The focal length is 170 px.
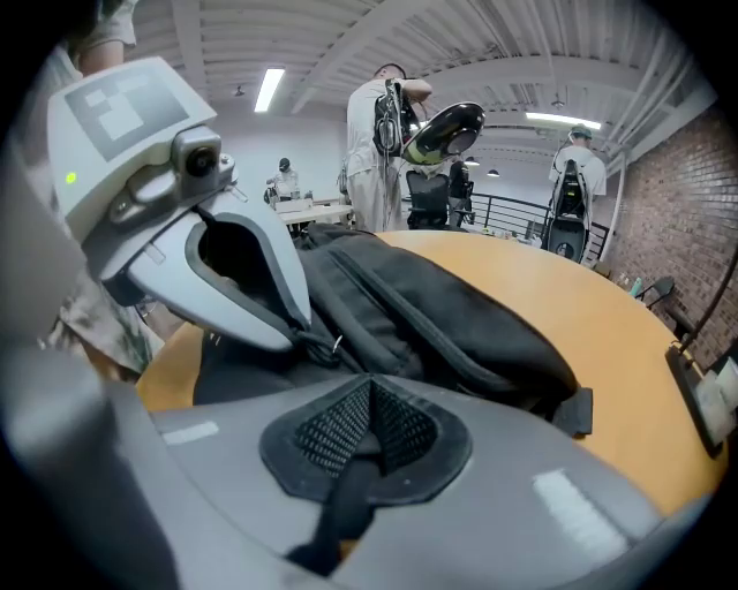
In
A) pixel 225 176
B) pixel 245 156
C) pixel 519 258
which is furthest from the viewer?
pixel 245 156

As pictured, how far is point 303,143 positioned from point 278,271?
4.62m

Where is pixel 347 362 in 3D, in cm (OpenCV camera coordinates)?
(-1.5, 4.6, 10.6)

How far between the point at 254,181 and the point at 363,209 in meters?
3.40

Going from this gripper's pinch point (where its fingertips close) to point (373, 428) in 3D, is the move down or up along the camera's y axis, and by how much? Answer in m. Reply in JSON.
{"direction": "down", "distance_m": 0.035}

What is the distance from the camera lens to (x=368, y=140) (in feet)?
2.63

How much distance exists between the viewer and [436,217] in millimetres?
1777

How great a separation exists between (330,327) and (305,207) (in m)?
1.39

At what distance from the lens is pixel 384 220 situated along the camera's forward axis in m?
1.01

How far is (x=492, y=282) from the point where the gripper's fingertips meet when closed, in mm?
251

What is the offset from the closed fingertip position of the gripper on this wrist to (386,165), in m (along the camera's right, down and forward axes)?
(0.091, -0.736, 0.728)

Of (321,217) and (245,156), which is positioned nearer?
(321,217)

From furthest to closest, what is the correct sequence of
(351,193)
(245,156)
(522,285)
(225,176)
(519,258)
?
(245,156) → (351,193) → (519,258) → (522,285) → (225,176)

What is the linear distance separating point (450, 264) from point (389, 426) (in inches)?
11.43

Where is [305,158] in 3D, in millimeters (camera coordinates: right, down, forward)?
(-1490, -2951, 3225)

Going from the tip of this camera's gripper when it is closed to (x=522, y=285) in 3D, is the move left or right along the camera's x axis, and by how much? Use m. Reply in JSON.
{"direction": "right", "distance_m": 0.258}

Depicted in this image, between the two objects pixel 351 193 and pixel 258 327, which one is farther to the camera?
pixel 351 193

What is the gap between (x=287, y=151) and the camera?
9.647 ft

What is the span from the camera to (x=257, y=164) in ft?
8.91

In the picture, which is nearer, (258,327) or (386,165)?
(258,327)

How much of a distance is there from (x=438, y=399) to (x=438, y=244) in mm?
400

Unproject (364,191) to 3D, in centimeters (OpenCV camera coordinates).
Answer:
(-3.9, -58.0, 95.1)

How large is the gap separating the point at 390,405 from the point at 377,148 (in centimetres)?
107.3

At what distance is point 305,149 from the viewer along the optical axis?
10.241 feet

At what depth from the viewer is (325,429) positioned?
0.07 meters

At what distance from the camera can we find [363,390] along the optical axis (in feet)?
0.30

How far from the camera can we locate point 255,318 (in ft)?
0.25
